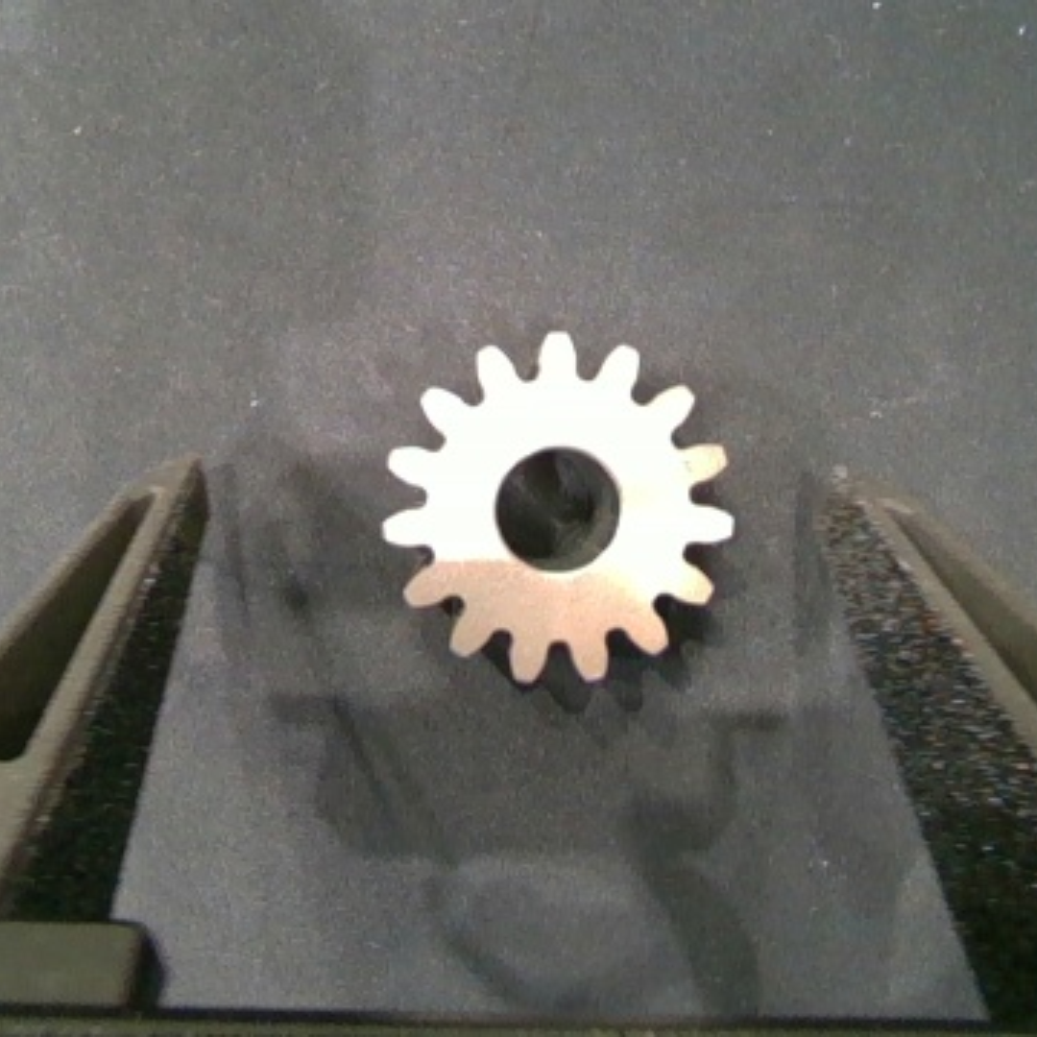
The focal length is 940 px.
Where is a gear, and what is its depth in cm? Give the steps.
Pixel: (580, 594)
Edge pixels: (550, 335), (563, 643)
Size in the image = sqrt((563 - 550)^2 + (643 - 335)^2) = 308 px
Actual size ≈ 3.8 cm
Distance from the camera = focal length * actual size / size in the image = 940 * 3.8 / 308 = 11.6 cm
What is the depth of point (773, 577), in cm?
13.9
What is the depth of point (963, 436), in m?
0.138
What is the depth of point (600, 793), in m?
0.142
